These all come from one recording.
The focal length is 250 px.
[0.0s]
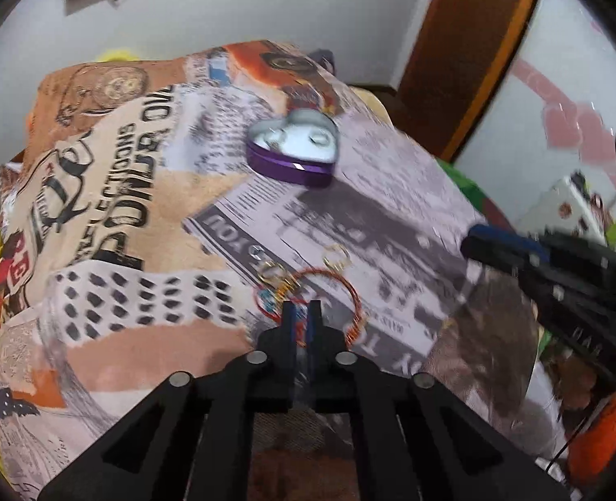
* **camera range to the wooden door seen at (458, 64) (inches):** 46
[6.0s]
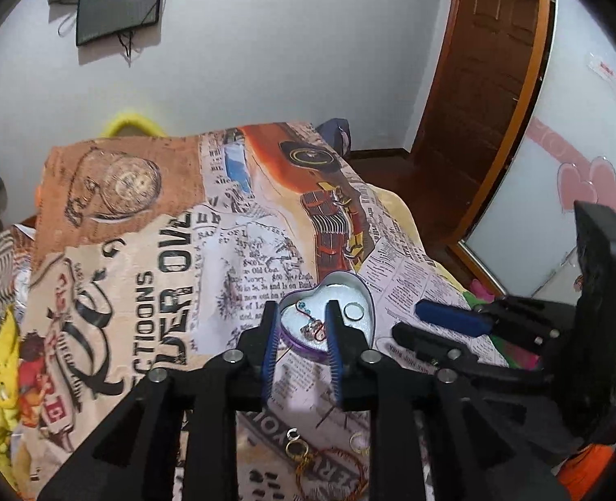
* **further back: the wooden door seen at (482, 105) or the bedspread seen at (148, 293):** wooden door
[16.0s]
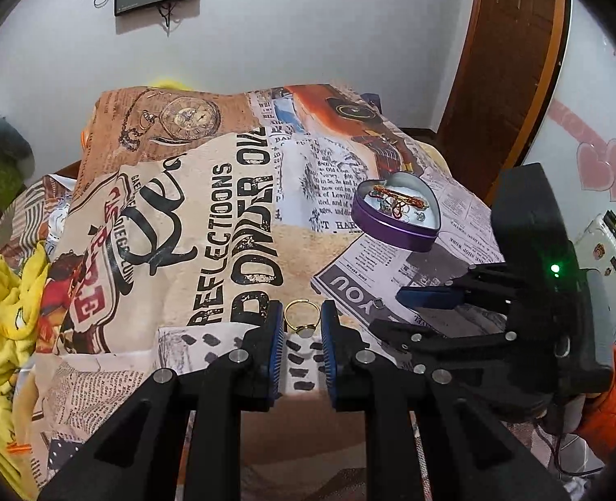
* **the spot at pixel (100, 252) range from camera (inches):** 7
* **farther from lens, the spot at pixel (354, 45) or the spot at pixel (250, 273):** spot at pixel (354, 45)
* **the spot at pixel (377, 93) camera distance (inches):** 56
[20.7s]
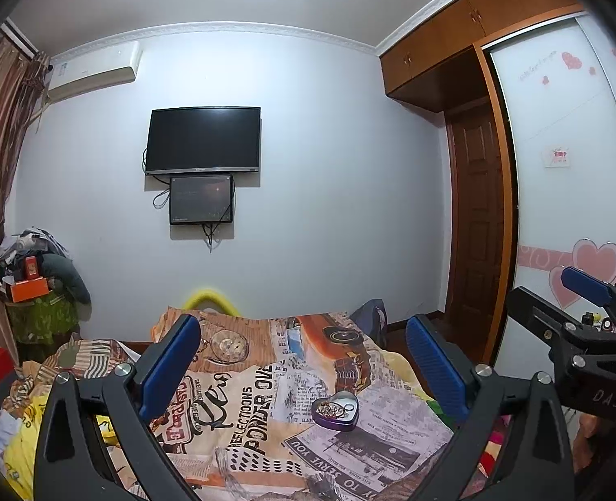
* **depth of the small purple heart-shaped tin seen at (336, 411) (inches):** 17
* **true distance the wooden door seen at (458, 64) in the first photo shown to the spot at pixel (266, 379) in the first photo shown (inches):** 81
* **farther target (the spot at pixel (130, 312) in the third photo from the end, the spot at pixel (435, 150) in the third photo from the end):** spot at pixel (435, 150) in the third photo from the end
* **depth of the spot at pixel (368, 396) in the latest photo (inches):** 20
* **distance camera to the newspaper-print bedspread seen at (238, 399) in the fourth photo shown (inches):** 19
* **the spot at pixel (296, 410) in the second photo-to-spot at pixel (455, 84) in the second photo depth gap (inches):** 44
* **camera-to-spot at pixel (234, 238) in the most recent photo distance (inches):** 60
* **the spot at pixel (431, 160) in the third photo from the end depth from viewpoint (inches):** 70
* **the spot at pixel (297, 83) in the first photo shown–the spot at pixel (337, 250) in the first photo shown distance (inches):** 18
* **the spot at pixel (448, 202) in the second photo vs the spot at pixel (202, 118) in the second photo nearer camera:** spot at pixel (202, 118) in the second photo
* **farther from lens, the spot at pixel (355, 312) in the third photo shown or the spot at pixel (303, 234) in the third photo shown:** spot at pixel (303, 234) in the third photo shown
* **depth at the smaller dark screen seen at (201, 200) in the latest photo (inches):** 54
